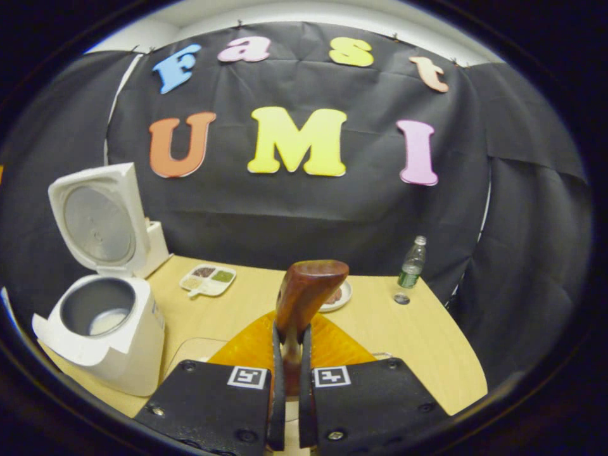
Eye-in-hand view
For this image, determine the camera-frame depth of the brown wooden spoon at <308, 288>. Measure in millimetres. 87 millimetres
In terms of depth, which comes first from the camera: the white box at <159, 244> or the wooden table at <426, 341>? The wooden table
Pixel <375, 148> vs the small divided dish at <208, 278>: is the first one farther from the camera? Yep
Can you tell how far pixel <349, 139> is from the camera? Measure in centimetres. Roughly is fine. 68 centimetres
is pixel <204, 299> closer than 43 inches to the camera Yep
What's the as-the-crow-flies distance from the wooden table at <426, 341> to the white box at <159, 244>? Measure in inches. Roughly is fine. 35 inches
